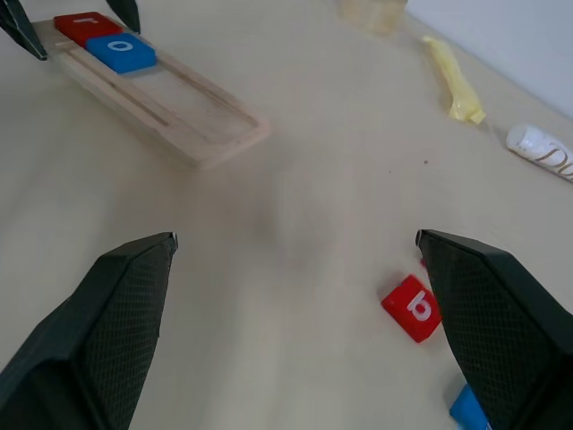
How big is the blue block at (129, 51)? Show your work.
Real size ≈ 4.3 cm
Endpoints: (96, 57), (151, 48)
Apparent size = √((151 - 96)² + (57 - 48)²) = 56 px
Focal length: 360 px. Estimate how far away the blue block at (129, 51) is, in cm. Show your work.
Depth = focal length × real size / apparent size = 360 × 4.3 / 56 = 27.6 cm
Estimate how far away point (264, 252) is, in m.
0.226
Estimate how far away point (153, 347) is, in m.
0.083
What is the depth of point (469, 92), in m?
0.434
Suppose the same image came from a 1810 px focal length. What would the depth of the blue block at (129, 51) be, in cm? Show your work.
Depth = focal length × real size / apparent size = 1810 × 4.3 / 56 = 139.0 cm
